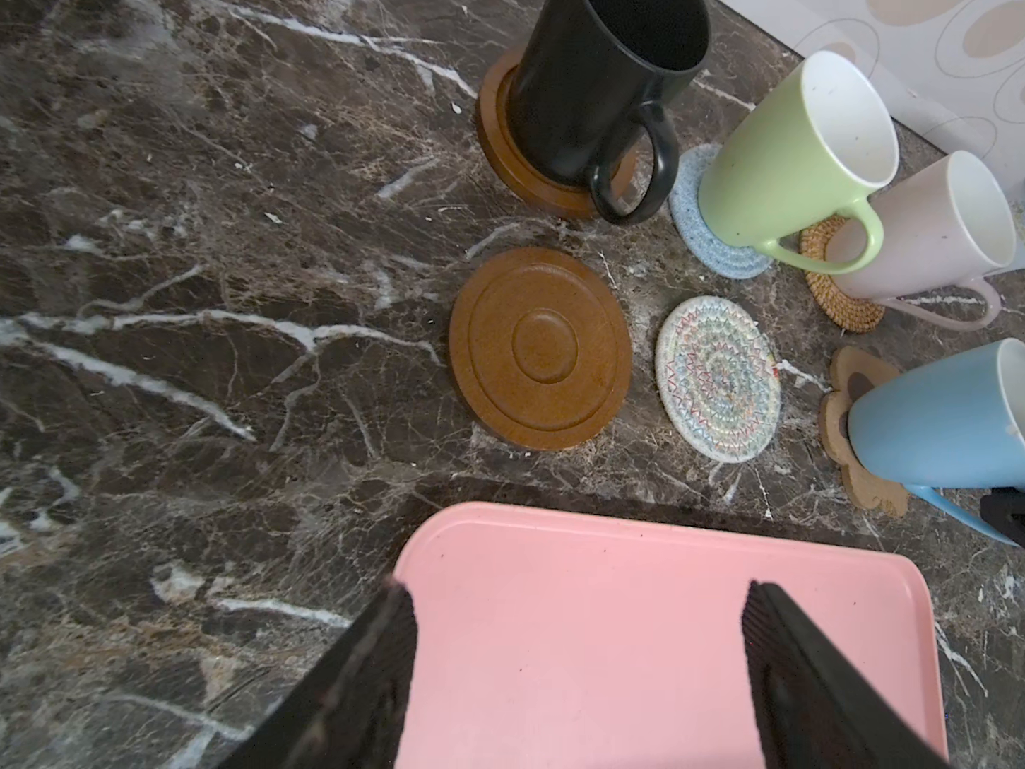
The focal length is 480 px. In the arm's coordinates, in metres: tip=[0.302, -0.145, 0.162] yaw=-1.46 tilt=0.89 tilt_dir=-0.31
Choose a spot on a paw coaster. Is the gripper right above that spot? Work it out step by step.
Paw coaster: pixel (852, 391)
Spot straight below the gripper: (435, 556)
Gap right in the picture: about 0.316 m
Gap up in the picture: about 0.103 m
Picture right, in the arm's axes = (cos(yaw), sin(yaw)) = (cos(-1.46), sin(-1.46)) = (0.111, -0.994)
Picture up, in the arm's axes = (-sin(yaw), cos(yaw)) = (0.994, 0.111)
Move = gap right * picture right + gap up * picture up = 0.316 * (0.111, -0.994) + 0.103 * (0.994, 0.111) = (0.137, -0.303) m
Goal = tip + move = (0.302, -0.145) + (0.137, -0.303) = (0.439, -0.448) m
Distance to move = sqrt(0.137^2 + (-0.303)^2) = 0.333 m
Lined up (within 0.02 m)? 0.333 >= 0.02, so no
